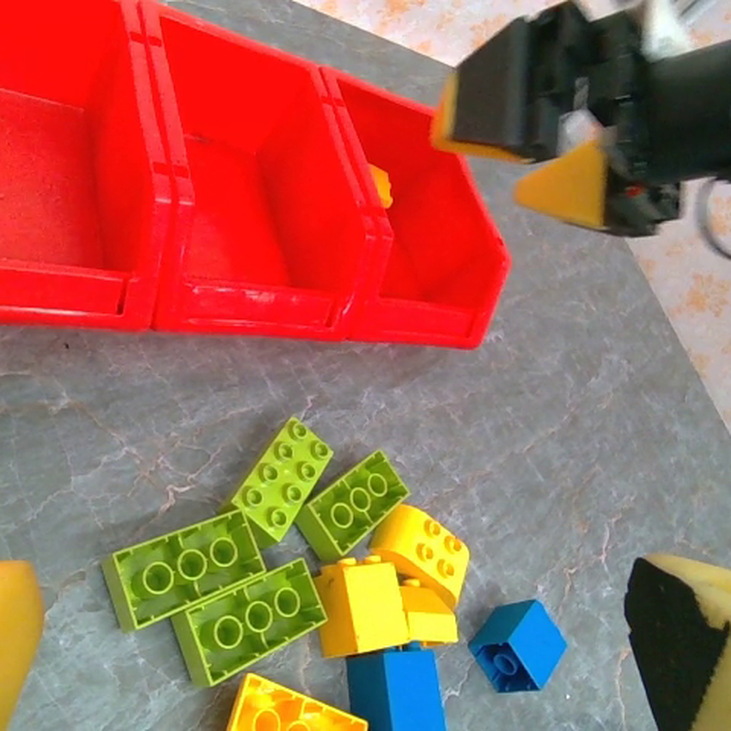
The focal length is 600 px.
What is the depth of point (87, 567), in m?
0.257
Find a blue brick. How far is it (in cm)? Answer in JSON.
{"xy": [520, 646], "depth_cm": 32.5}
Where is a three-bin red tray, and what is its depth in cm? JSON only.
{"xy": [79, 163], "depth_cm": 34.7}
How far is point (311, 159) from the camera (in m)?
0.380
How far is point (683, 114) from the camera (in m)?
0.257
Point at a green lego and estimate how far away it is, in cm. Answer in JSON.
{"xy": [245, 623], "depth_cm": 26.1}
